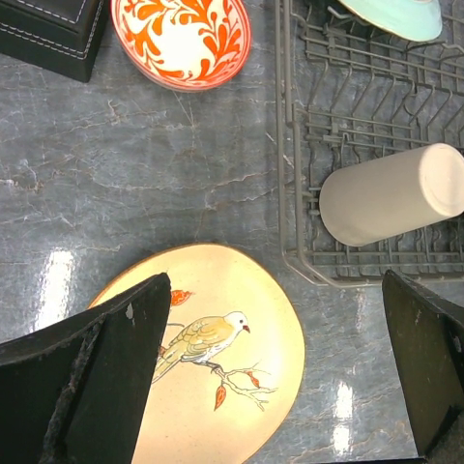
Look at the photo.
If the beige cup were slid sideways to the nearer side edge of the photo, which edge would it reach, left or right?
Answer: right
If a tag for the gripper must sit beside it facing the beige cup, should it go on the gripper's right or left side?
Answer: right
